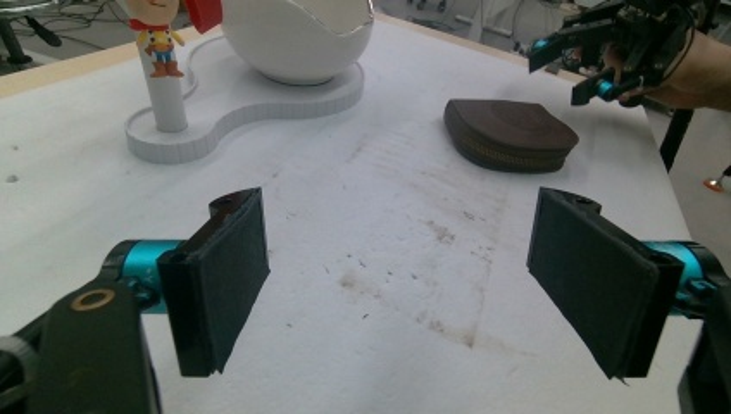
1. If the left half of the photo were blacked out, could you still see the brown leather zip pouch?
Yes.
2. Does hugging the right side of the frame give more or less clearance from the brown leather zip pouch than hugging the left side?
Less.
